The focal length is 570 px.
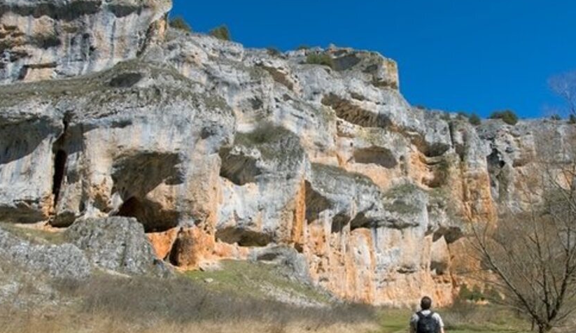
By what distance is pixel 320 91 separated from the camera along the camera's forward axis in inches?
2233

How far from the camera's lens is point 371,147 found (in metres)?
57.4

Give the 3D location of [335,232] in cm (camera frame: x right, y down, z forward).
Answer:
(406, 564, 4849)

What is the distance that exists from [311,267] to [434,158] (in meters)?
27.8

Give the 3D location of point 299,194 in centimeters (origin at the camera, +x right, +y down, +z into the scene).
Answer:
(82, 208, 4187)

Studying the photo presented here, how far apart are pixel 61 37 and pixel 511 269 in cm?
3297

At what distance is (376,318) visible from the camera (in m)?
34.3

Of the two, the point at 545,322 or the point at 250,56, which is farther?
the point at 250,56

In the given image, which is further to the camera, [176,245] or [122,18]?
[122,18]

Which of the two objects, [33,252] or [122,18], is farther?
[122,18]

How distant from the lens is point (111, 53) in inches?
1590

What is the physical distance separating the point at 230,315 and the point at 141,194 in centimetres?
1680

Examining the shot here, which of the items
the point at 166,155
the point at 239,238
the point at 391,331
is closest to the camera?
the point at 391,331

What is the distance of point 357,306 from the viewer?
1319 inches

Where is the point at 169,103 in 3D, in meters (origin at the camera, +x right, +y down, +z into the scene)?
(-6.89, -3.63, 33.31)

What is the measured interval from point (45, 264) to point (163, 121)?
1389 centimetres

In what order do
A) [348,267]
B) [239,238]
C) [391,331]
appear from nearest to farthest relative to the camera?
[391,331], [239,238], [348,267]

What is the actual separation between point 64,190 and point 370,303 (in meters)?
27.6

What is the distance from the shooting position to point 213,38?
48.6m

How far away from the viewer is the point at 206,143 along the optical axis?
1367 inches

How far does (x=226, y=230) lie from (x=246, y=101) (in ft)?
37.1

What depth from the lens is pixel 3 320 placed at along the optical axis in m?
13.4

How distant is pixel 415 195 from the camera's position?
56.9m
